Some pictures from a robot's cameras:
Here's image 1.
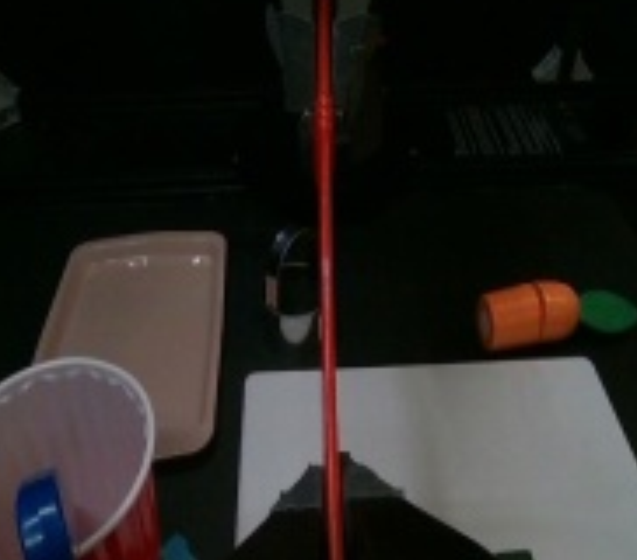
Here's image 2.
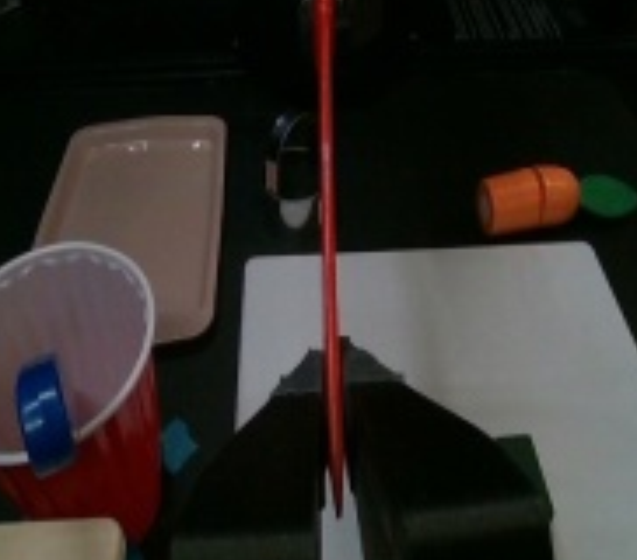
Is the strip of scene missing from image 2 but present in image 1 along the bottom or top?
Top

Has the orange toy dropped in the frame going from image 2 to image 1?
Yes

